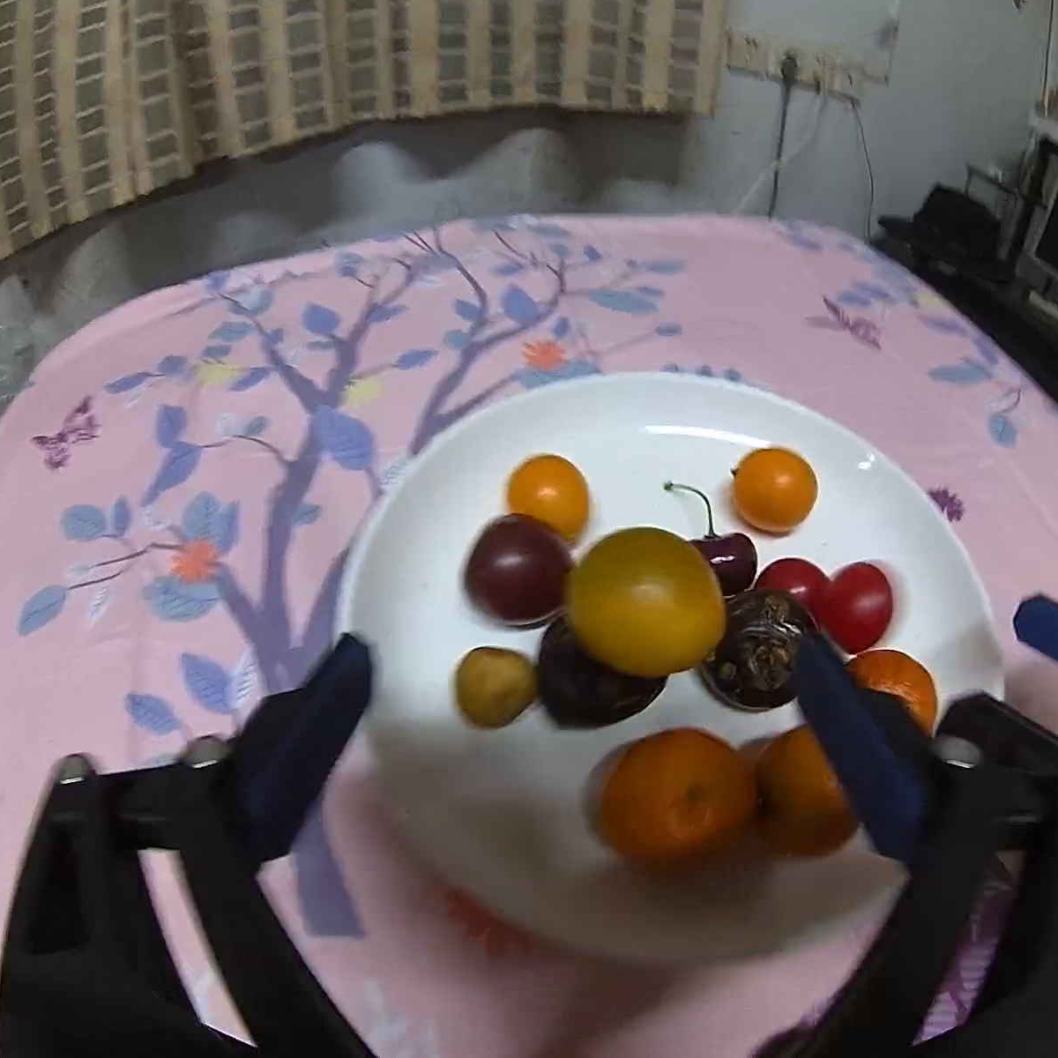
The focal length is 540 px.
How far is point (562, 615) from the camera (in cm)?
16.7
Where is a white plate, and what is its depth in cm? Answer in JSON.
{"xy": [678, 415], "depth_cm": 27.1}
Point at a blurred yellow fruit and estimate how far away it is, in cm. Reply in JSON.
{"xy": [644, 602], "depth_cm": 12.3}
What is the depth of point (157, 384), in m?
0.289
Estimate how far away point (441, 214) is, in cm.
80.9
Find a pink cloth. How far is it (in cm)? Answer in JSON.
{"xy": [149, 618], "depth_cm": 18.5}
